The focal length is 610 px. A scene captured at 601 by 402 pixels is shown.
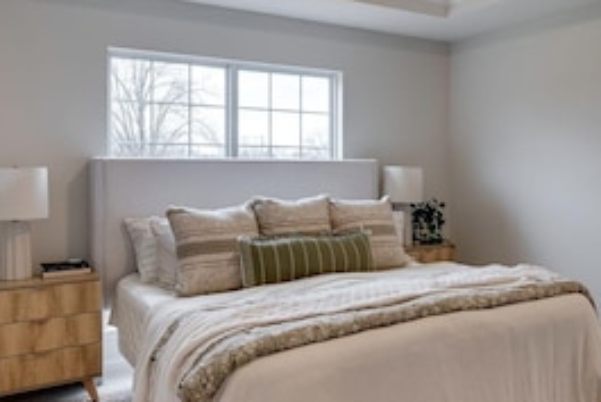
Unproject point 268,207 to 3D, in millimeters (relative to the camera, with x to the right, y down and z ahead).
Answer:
(-174, 31, 3628)

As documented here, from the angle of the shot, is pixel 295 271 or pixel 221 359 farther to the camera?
pixel 295 271

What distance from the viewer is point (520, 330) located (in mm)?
2692

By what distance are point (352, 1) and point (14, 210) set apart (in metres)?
2.47

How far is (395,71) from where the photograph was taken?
16.6ft

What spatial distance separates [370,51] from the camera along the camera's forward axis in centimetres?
495

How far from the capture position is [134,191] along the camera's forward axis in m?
3.83

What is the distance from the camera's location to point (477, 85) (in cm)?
507

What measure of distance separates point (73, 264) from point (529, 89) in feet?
11.3

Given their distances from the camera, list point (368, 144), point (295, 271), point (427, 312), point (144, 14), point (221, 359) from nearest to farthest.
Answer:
point (221, 359) < point (427, 312) < point (295, 271) < point (144, 14) < point (368, 144)

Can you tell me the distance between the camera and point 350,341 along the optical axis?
2.32 meters

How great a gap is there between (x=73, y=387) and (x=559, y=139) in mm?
3651

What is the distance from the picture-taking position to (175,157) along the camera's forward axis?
4127 millimetres

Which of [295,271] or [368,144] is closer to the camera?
[295,271]

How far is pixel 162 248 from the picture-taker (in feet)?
11.5

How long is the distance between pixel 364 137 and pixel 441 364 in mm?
2731

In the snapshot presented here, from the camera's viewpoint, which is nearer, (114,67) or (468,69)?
(114,67)

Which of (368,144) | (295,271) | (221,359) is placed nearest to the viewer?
(221,359)

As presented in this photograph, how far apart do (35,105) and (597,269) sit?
151 inches

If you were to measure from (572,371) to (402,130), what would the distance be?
2695 millimetres

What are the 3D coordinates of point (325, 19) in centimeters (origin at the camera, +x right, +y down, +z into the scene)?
(20, -139, 459)

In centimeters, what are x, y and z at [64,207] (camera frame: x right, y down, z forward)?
(-144, 3, 386)

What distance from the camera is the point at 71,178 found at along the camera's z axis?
387 cm
